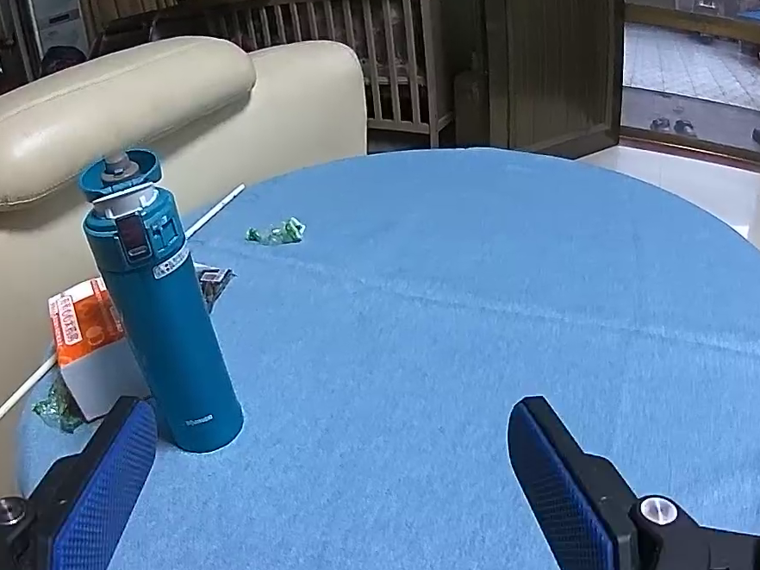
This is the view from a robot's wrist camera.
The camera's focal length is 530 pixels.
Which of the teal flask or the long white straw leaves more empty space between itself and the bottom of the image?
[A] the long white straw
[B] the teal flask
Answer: A
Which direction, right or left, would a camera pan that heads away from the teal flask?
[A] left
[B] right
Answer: B
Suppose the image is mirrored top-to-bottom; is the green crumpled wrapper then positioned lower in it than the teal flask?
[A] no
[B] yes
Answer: B
